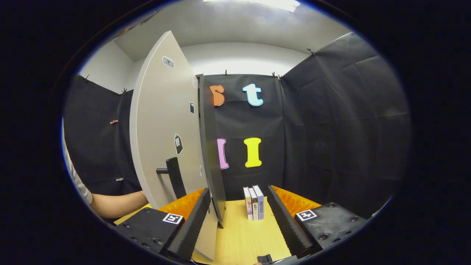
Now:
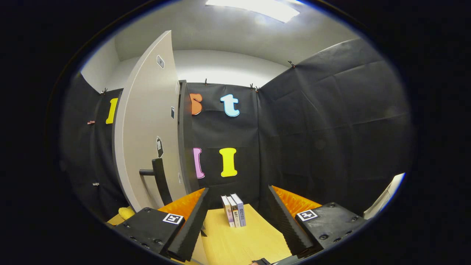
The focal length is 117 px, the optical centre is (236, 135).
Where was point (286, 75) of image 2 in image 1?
[307, 63]
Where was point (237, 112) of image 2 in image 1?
[260, 101]
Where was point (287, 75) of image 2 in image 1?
[308, 63]
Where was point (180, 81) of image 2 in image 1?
[197, 76]
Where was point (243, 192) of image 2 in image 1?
[267, 183]
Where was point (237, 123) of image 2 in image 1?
[261, 112]
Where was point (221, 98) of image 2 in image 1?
[243, 88]
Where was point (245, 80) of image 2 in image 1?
[266, 69]
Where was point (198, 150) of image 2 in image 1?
[223, 140]
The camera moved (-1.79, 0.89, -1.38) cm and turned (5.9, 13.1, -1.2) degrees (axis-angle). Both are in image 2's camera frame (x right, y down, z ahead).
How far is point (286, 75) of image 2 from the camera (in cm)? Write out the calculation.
Same point in image 1: (307, 63)
Lens distortion: too large to triangulate
Depth by eye ≈ 84.7 cm
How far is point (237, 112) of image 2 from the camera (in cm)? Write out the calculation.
Same point in image 1: (260, 101)
Lens distortion: too large to triangulate
Depth by eye ≈ 118.7 cm
